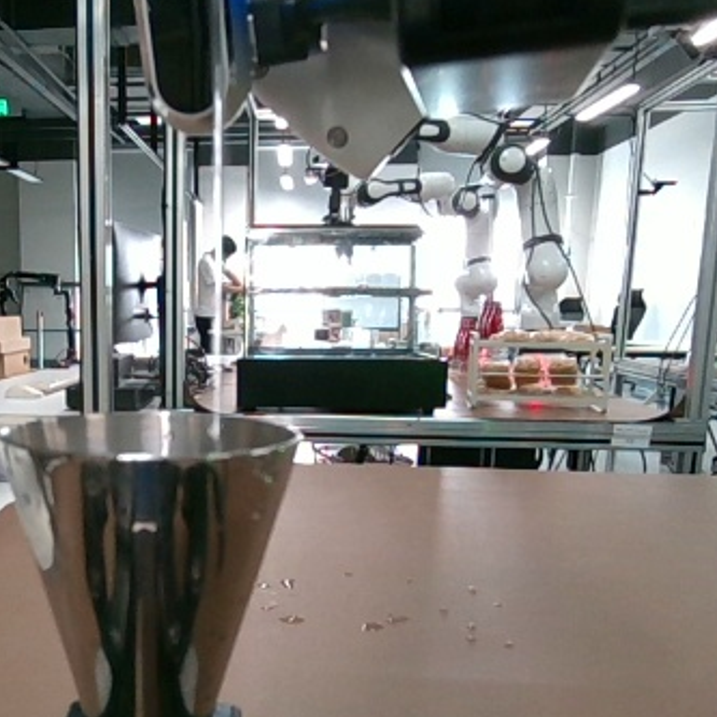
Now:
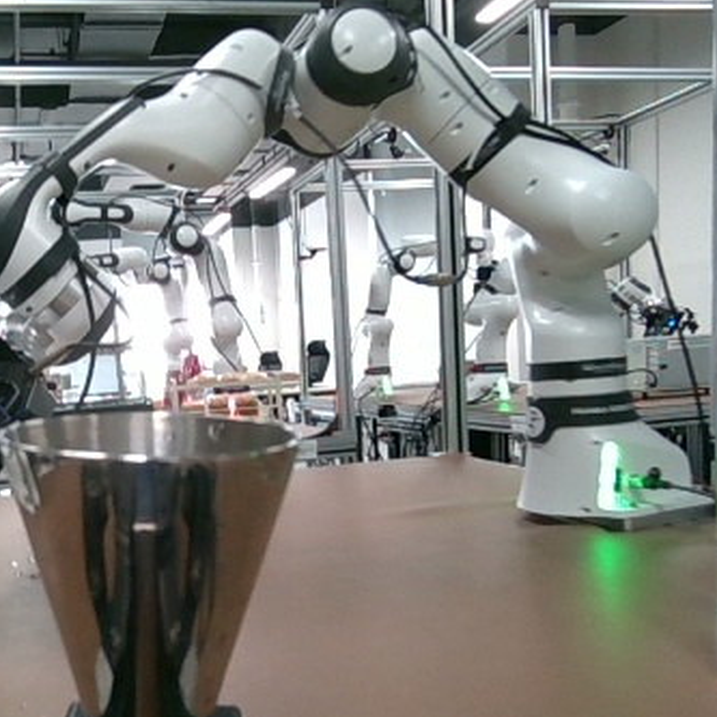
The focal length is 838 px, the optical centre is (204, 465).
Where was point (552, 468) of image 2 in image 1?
out of view
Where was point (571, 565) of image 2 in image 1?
out of view
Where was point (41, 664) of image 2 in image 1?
out of view
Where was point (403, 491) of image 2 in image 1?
out of view
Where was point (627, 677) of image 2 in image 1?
out of view
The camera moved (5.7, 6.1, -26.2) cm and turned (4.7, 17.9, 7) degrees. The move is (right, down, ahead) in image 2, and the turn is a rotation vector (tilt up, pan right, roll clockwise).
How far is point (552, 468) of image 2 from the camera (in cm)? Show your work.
In image 1: out of view, so can't triangulate
Depth ≈ 98.2 cm
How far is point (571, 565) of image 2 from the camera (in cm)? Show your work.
In image 1: out of view, so can't triangulate
Depth ≈ 79.5 cm
